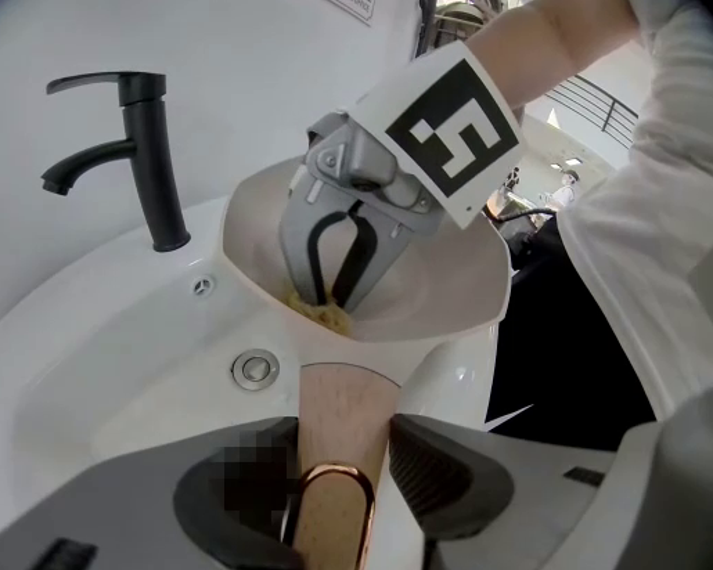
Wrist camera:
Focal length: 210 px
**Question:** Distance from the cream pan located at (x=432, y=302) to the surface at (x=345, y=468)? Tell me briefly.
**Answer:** Looks like 8.6 in.

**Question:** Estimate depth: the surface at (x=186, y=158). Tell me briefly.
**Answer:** Looks like 8.5 in.

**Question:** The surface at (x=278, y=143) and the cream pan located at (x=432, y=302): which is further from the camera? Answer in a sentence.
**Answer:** The more distant is the surface at (x=278, y=143).

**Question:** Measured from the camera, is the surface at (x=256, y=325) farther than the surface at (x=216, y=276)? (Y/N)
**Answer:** Y

